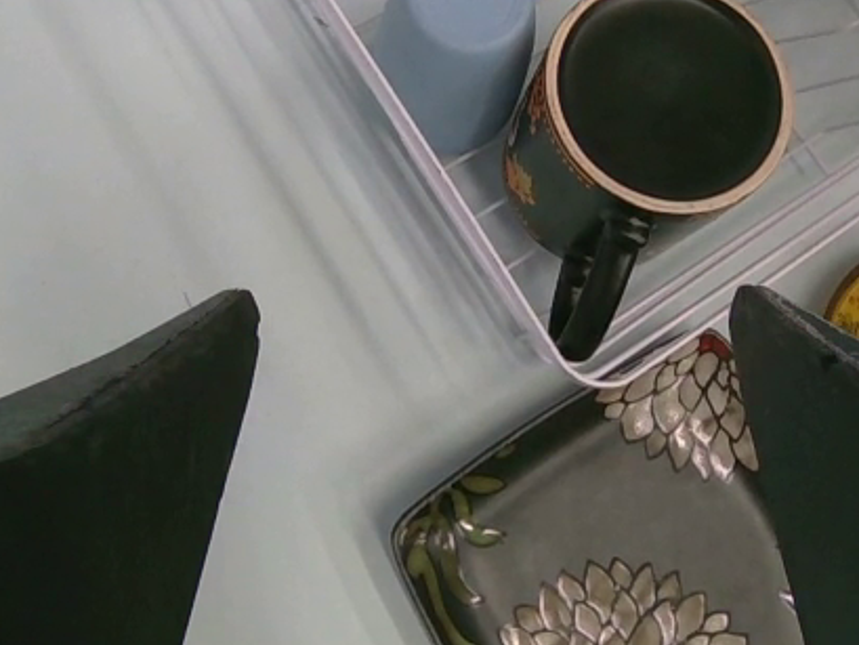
Reading across the image the way English is read, which one comes earlier, the mug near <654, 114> or the pale blue cup?
the pale blue cup
If a hook dragged the mug horizontally until it reached the nearer side edge of the picture, would it move right or left?
right
On which side should I place a label so it stays clear of the black square floral plate near <593, 566>, right or left?
left
